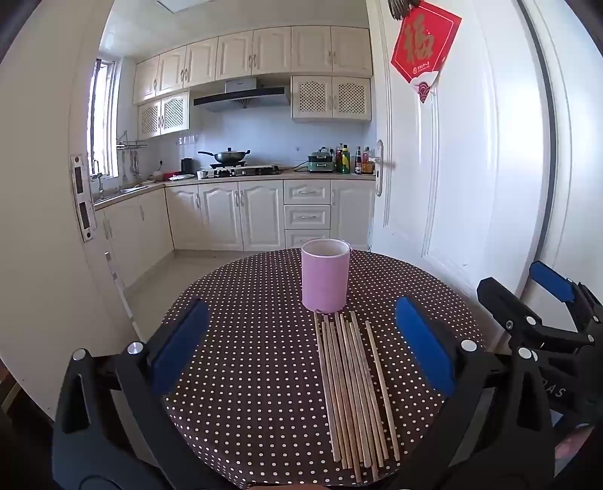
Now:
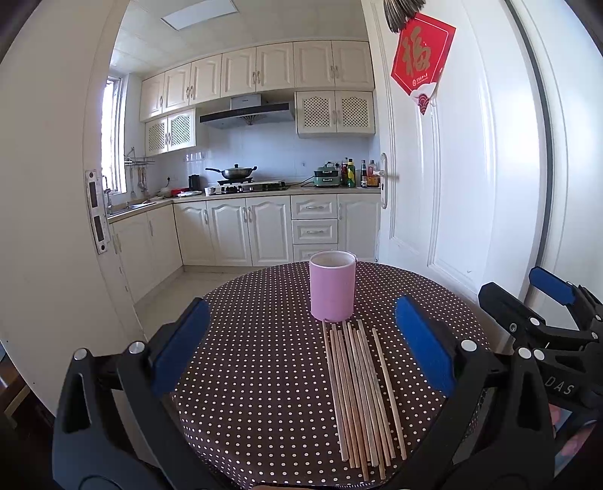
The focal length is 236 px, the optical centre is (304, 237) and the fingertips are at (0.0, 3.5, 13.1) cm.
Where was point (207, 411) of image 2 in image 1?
[195, 407]
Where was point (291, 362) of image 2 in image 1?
[281, 355]
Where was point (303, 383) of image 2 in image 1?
[294, 378]
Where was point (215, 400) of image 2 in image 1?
[204, 396]
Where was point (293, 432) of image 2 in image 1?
[284, 431]
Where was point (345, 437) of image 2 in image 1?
[336, 436]
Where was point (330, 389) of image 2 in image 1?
[321, 385]
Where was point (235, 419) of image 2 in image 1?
[224, 415]
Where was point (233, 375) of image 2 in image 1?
[222, 369]
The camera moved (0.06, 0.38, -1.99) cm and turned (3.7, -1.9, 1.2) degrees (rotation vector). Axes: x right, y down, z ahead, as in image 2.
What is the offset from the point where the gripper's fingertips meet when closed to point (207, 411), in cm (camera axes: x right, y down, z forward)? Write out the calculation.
Match in image 1: (195, 407)
Lens distortion: significant, but it mostly cancels in the depth
Without the rotation = (195, 407) rotated by (-3.7, 1.9, -1.2) degrees = (203, 431)
Parallax in y = 431 - 411 = 20 px
Pixels from centre = 431 - 237 = 194 px
Depth = (focal length × move down - pixels from centre × move ahead) / parallax = (236 × 0.38 - 194 × (-1.99)) / 20 = (89.68 - (-386.06)) / 20 = 475.74 / 20 = 23.8 cm
Right of the camera ≈ -13.3 cm
Down from the camera ≈ 24.0 cm
Offset = (right, down, depth) - fingertips = (-13.3, 24.0, 23.8) - (0.0, 3.5, 13.1) = (-13.3, 20.5, 10.7) cm
If I closed now, would that point be between the fingertips? no
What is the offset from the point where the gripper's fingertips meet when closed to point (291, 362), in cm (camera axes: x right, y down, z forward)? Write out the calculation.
Match in image 1: (281, 355)
Lens distortion: too large to triangulate
Estimated depth ≈ 33.8 cm
Right of the camera ≈ -2.1 cm
Down from the camera ≈ 19.9 cm
Offset = (right, down, depth) - fingertips = (-2.1, 19.9, 33.8) - (0.0, 3.5, 13.1) = (-2.1, 16.4, 20.7) cm
If I closed now, would that point be between the fingertips? no
